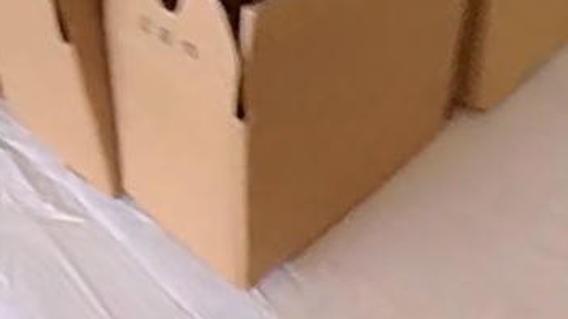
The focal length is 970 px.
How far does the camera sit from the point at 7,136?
1.889ft

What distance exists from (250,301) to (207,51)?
135 mm

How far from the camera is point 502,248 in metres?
0.49

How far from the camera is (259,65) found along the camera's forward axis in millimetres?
387

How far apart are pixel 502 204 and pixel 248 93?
0.18 m

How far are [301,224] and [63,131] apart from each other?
7.08 inches

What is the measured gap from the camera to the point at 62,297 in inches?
19.32

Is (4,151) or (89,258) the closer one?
(89,258)

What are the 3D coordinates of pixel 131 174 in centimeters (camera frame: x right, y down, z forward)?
(-7.7, 0.7, 49.6)

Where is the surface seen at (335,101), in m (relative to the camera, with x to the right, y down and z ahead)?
(0.024, -0.027, 0.441)

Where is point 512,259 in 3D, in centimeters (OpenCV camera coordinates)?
(11.5, 5.1, 48.6)

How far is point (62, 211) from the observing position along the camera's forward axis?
0.53 m

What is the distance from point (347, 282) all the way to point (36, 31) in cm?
22.4

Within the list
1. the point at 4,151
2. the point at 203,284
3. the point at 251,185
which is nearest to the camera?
the point at 251,185

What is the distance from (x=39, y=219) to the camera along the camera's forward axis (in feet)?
1.73

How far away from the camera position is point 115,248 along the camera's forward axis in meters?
0.51

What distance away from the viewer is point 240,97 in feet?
1.29

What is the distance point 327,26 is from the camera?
400 mm

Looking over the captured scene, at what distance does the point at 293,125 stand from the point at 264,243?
7.2 cm

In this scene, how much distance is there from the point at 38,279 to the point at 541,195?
26.7 centimetres

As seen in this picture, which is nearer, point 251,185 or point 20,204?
point 251,185

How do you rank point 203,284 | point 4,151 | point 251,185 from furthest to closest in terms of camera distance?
point 4,151 → point 203,284 → point 251,185
